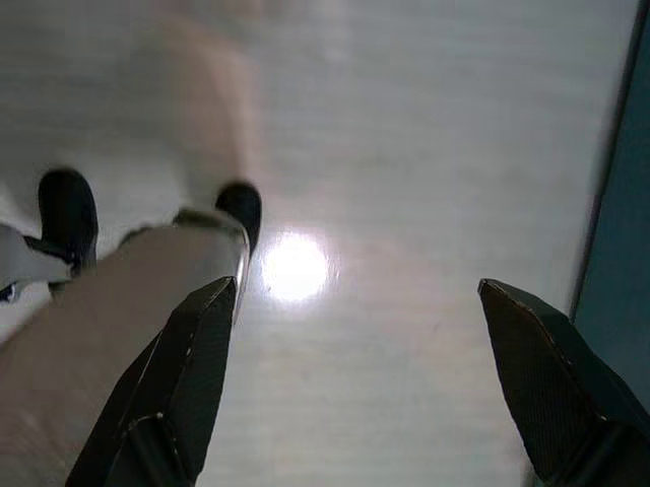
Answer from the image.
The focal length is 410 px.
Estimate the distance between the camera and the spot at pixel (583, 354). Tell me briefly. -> 7.7 centimetres or so.
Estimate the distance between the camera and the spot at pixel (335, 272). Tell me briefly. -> 61.2 centimetres or so.
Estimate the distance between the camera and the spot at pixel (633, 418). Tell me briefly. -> 6.6 centimetres or so.
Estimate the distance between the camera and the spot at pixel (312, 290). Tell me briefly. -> 61.2 centimetres or so.
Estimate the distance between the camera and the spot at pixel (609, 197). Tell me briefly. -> 62.2 centimetres or so.
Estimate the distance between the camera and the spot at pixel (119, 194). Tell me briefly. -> 54.2 centimetres or so.
